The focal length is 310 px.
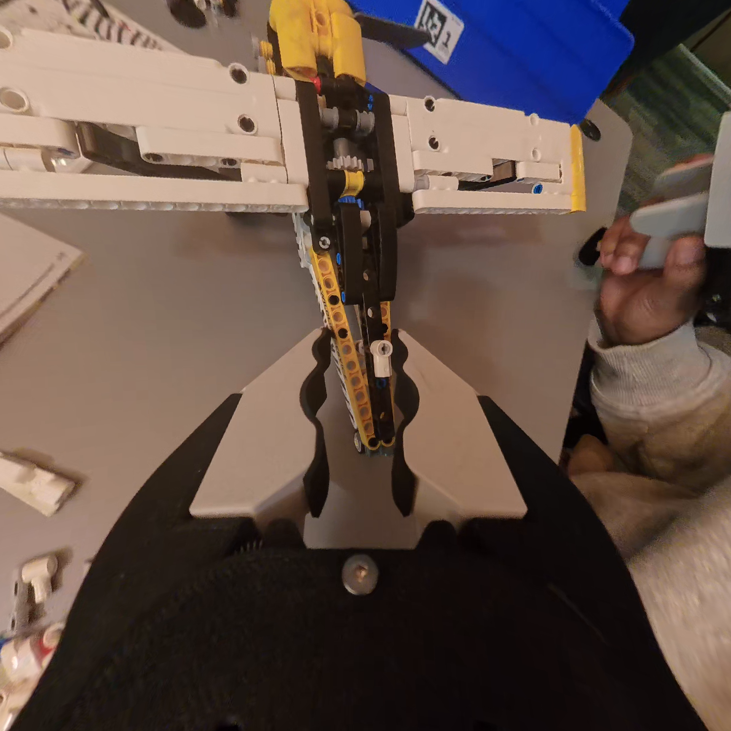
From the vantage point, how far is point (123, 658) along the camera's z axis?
41mm

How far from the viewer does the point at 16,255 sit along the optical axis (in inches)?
6.23

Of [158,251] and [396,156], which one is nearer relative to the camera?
[396,156]

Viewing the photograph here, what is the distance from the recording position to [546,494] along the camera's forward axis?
0.219 ft

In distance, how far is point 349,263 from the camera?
128 mm

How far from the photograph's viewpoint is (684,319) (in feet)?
0.76

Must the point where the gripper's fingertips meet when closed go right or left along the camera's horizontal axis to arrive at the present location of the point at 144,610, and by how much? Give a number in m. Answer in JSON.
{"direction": "left", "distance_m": 0.036}

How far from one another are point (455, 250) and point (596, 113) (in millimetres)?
346

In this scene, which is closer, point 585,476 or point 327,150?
point 327,150

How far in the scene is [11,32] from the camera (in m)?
0.09

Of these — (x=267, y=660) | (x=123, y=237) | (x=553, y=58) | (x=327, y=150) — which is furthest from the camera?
(x=553, y=58)

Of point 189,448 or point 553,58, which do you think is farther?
point 553,58

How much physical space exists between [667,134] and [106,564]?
3.36m

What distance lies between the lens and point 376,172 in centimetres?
13.3

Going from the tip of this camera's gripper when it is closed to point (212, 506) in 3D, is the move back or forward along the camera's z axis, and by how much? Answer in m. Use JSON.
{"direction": "back", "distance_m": 0.088}

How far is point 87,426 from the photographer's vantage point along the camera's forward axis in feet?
0.49

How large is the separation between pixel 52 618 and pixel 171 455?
130 mm

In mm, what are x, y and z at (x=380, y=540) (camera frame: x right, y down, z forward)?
(8, 101, 177)

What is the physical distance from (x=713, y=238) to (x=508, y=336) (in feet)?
0.39

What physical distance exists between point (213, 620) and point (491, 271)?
0.28 metres

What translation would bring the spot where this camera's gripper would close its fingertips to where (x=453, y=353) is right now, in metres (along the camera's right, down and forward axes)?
(0.065, 0.005, 0.075)

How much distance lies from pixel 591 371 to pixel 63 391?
447 millimetres

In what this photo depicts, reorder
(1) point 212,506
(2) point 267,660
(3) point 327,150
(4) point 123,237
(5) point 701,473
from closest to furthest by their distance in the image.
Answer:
(2) point 267,660 → (1) point 212,506 → (3) point 327,150 → (4) point 123,237 → (5) point 701,473

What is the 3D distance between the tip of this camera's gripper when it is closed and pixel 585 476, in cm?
29.7

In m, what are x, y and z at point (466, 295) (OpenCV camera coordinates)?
(0.081, -0.056, 0.246)

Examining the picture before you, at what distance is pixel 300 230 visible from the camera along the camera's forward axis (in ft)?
0.47

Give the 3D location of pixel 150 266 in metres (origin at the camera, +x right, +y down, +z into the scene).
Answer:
(-0.125, -0.057, 0.178)
